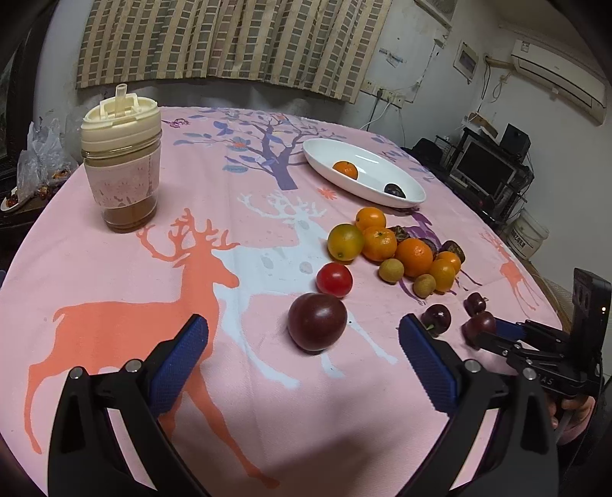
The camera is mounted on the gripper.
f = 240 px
Operator: If the arm must grab whichever item is horizontally nearer the left edge of the image, which does it take, the jar or the orange at pixel column 413, row 252?
Options: the orange | the jar
Robot: the jar
Operator: Which side of the jar is the orange at pixel column 413, row 252 not on, right or left?
Options: right | left
Robot: left
Operator: With y pointing up, when moving the mouse from the jar to the dark fruit at pixel column 317, row 316, is the vertical offset positive or negative?
Options: negative | positive
Robot: negative
Operator: If the gripper ignored the item closer to the image's top edge, which of the jar or the orange at pixel column 413, row 252 would it pick?
Options: the orange | the jar
Robot: the orange
